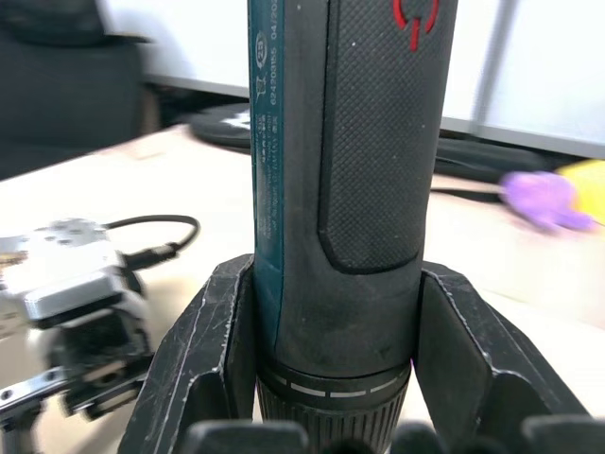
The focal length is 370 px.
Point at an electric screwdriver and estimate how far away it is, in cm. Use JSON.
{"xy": [350, 73], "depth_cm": 5.8}
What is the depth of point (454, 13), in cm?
6.6
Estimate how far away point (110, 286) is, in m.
0.179
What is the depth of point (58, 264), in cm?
18.6
